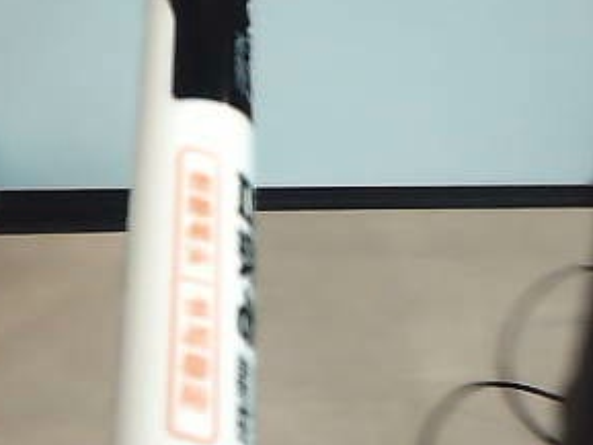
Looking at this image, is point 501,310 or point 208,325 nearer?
point 208,325

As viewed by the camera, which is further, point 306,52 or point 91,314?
point 91,314

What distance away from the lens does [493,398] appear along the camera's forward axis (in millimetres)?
1392

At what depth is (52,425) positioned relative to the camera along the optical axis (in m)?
1.351

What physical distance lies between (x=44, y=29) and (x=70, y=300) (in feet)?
3.740

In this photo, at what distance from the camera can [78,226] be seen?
55.3 cm

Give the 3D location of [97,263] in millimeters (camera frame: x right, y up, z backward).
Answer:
(-360, -74, -1684)

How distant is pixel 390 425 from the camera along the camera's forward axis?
4.425 ft

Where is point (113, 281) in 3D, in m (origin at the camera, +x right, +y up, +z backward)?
(-0.321, -0.104, -1.636)

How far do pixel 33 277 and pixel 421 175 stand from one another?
1.218 meters

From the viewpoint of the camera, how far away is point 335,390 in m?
1.406

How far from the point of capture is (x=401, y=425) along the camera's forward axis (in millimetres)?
1349

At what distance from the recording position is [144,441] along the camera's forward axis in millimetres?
93

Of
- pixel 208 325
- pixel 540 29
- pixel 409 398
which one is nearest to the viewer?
pixel 208 325

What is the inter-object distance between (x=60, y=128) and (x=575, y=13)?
29.7cm

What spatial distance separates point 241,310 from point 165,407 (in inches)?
0.57

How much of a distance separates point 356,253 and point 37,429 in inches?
25.38

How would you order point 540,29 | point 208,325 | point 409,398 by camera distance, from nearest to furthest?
1. point 208,325
2. point 540,29
3. point 409,398

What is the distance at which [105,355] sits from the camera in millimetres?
1475

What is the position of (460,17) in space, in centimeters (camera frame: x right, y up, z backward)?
(9.0, 11.3, -50.9)

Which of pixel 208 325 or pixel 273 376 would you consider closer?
pixel 208 325

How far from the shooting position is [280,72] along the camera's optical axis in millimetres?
524

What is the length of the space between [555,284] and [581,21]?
1.168 metres
